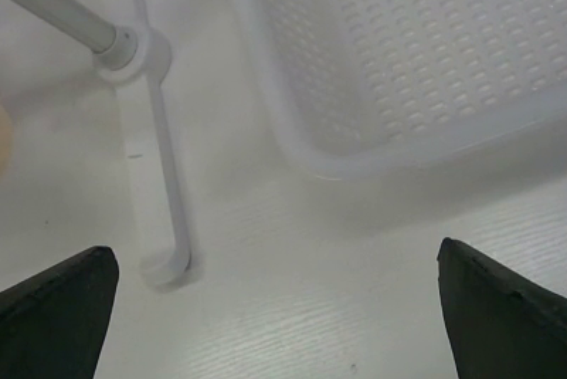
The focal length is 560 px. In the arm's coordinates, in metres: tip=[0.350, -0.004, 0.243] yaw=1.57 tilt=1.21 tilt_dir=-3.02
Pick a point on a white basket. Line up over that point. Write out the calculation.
White basket: pixel (305, 145)
Spot straight below the gripper: (404, 319)
Error right in the image: about -0.026 m
Error up in the image: about 0.078 m
Image right, in the arm's axes = (cos(yaw), sin(yaw)) = (cos(1.57), sin(1.57)) = (0.001, 1.000)
Image up, in the arm's axes = (-sin(yaw), cos(yaw)) = (-1.000, 0.001)
Move = error right * image right + error up * image up = -0.026 * (0.001, 1.000) + 0.078 * (-1.000, 0.001) = (-0.078, -0.026) m
New position = tip + move = (0.350, -0.004) + (-0.078, -0.026) = (0.272, -0.030) m
Length of the move = sqrt((-0.078)^2 + (-0.026)^2) = 0.082 m
Lined up before moving (within 0.02 m)? 0.082 >= 0.02, so no
